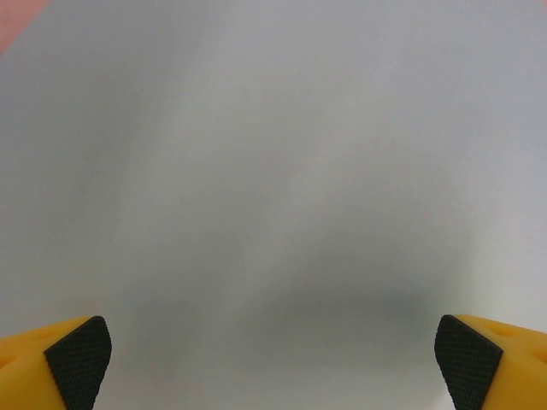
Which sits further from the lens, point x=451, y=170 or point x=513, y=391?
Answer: point x=451, y=170
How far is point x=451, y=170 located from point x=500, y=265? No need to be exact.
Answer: 3 cm
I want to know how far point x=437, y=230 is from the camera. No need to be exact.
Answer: 10 cm
